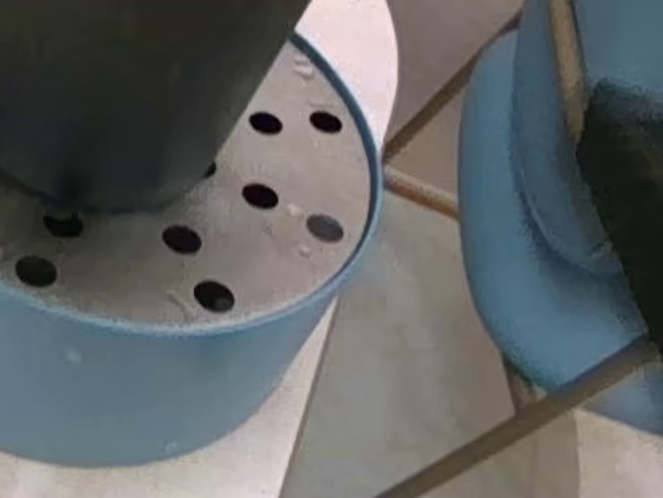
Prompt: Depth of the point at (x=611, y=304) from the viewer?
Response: ~84.3 cm

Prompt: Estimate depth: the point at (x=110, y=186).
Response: ~20.6 cm

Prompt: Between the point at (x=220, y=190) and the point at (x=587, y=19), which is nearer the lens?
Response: The point at (x=220, y=190)

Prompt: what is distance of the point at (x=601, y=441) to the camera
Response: ~142.2 cm

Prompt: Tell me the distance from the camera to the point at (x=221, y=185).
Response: ~23.0 cm

